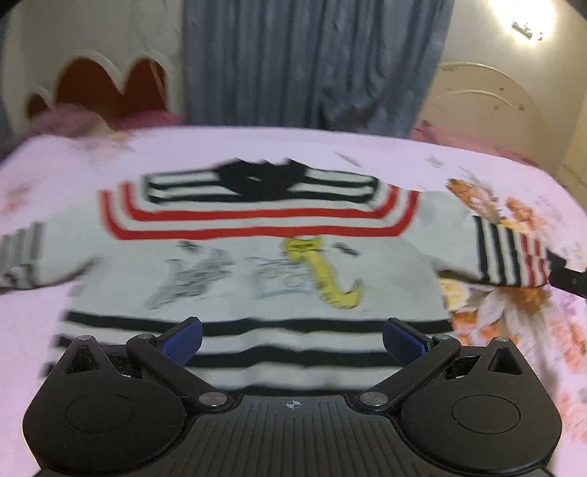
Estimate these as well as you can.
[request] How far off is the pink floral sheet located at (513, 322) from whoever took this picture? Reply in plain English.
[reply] The depth of the pink floral sheet located at (513, 322) is 26.7 cm.
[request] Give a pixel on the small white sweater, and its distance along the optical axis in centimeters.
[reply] (256, 272), 30.2 cm
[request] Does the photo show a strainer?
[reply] No
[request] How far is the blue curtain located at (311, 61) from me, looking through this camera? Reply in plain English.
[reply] The distance between the camera and the blue curtain located at (311, 61) comes out to 125.0 cm.
